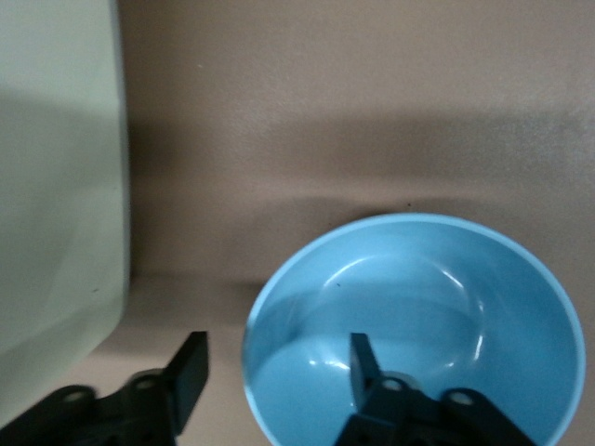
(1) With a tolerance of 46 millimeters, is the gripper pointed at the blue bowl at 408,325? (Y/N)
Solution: N
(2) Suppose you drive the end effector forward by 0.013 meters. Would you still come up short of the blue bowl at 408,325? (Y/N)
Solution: Y
